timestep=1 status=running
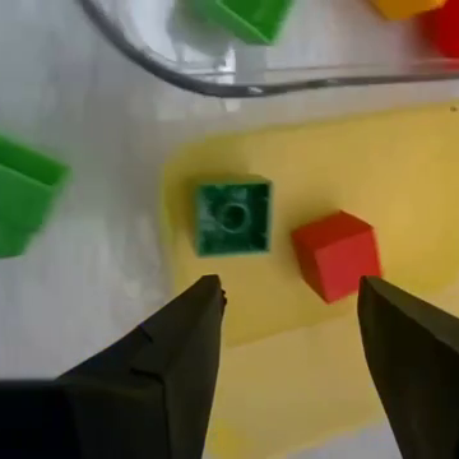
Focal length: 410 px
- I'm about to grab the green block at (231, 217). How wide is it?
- 3.3 cm
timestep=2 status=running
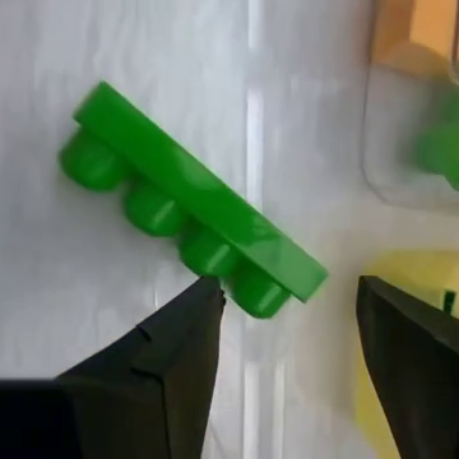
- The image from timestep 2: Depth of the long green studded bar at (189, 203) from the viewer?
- 17.2 cm
